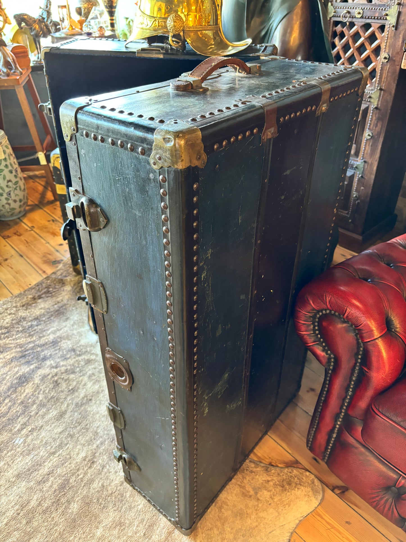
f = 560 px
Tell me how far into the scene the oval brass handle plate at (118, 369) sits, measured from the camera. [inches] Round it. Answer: 50 in.
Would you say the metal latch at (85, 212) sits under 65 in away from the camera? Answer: Yes.
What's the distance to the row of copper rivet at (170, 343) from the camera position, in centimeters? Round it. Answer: 107 cm.
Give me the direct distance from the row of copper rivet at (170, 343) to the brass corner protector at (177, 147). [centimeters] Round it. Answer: 39 cm.
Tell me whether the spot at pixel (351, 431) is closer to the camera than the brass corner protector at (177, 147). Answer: No.
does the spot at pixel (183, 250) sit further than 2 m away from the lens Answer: No.
